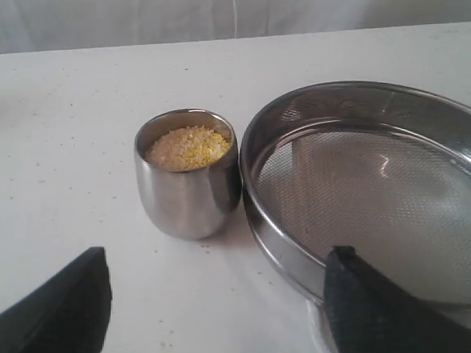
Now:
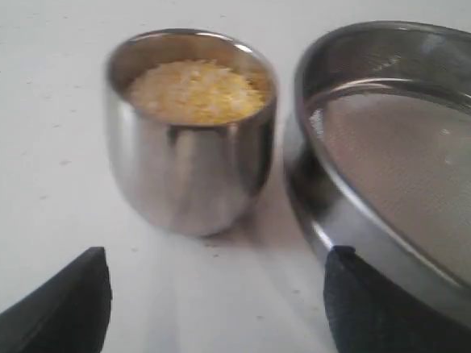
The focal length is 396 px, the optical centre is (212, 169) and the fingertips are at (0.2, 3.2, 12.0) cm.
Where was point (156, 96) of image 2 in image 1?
[165, 152]
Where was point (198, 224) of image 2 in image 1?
[193, 233]
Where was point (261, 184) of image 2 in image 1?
[236, 203]
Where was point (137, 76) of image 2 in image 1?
[156, 140]
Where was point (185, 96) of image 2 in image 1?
[183, 151]
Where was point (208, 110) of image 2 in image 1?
[195, 159]
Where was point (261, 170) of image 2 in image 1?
[232, 195]
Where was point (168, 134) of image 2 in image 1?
[168, 177]
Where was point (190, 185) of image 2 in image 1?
[185, 208]
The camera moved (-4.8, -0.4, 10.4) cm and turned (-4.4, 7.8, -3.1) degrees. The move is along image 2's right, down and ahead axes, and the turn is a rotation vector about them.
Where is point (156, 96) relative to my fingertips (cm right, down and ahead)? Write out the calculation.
Same point in image 1: (165, 152)
Lens distortion: small
With the camera's turn undone = (165, 152) rotated by (4.4, -7.8, 3.1) degrees = (110, 116)
Parallax in x = 110 − 156 = -46 px
Pixels from centre = 110 − 212 = -102 px
Depth = (focal length × move right − pixels from centre × move ahead) ÷ parallax = (396 × (-4.8) − (-102) × 10.4) ÷ (-46) = (-1900.8 − (-1060.8)) ÷ (-46) = -840 ÷ (-46) = 18.3 cm
Right of the camera = (x − centre x) × depth ÷ focal length = (156 − 212) × 18.3 ÷ 396 = -2.6 cm
Down from the camera = (y − centre y) × depth ÷ focal length = (96 − 169) × 18.3 ÷ 396 = -3.4 cm
Offset = (right, down, depth) − fingertips = (-2.6, -3.4, 18.3) − (0.2, 3.2, 12.0) = (-2.8, -6.6, 6.3) cm
Would the fingertips close on that exact spot? no
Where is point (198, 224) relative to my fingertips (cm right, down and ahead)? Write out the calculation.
Same point in image 1: (193, 233)
Lens distortion: small
With the camera's turn undone = (193, 233) rotated by (4.4, -7.8, 3.1) degrees = (136, 200)
Parallax in x = 136 − 198 = -62 px
Pixels from centre = 136 − 212 = -76 px
Depth = (focal length × move right − pixels from centre × move ahead) ÷ parallax = (396 × (-4.8) − (-76) × 10.4) ÷ (-62) = (-1900.8 − (-790.4)) ÷ (-62) = -1110.4 ÷ (-62) = 17.9 cm
Right of the camera = (x − centre x) × depth ÷ focal length = (198 − 212) × 17.9 ÷ 396 = -0.6 cm
Down from the camera = (y − centre y) × depth ÷ focal length = (224 − 169) × 17.9 ÷ 396 = 2.5 cm
Offset = (right, down, depth) − fingertips = (-0.6, 2.5, 17.9) − (0.2, 3.2, 12.0) = (-0.8, -0.7, 5.9) cm
Would the fingertips close on that exact spot? no
